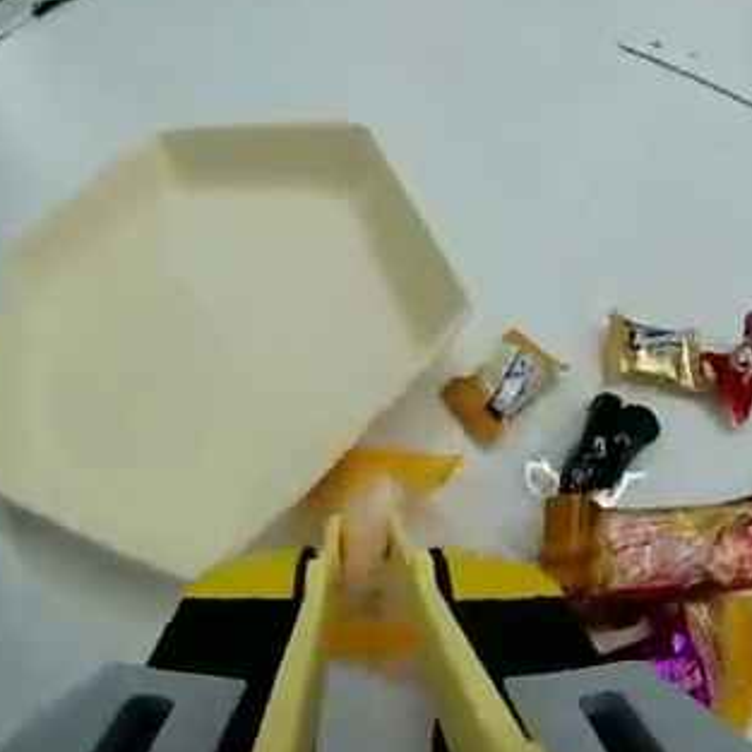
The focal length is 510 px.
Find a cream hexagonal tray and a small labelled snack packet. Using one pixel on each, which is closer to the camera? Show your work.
Cream hexagonal tray: at (212, 315), depth ≈ 20.4 cm
Small labelled snack packet: at (517, 373), depth ≈ 17.1 cm
Depths: 17.1 < 20.4
Closer to the camera: small labelled snack packet
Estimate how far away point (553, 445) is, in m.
0.163
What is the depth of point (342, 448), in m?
0.150
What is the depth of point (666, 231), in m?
0.215
